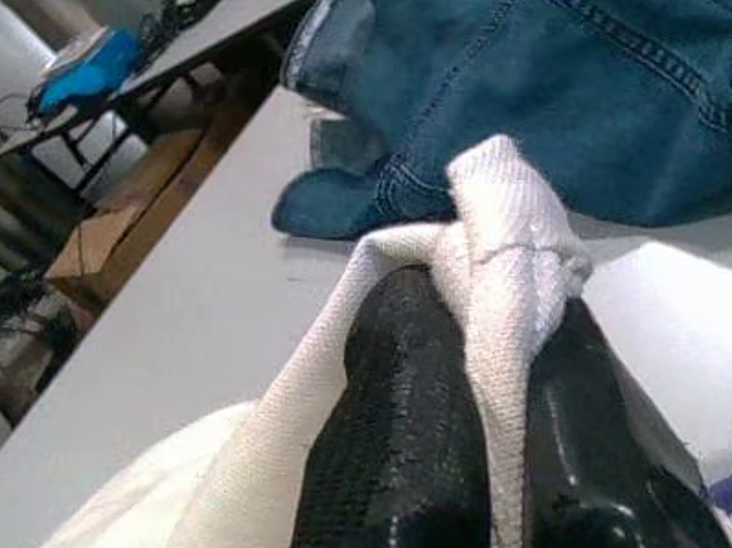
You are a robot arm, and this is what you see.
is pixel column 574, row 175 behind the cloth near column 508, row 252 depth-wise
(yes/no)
Yes.
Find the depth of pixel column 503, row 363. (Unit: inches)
2.6 in.
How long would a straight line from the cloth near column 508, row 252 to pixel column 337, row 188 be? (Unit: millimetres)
445 mm.
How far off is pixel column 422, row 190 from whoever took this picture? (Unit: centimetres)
41.3 cm.
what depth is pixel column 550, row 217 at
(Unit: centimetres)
7.9 cm.
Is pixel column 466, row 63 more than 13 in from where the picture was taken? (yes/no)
Yes.
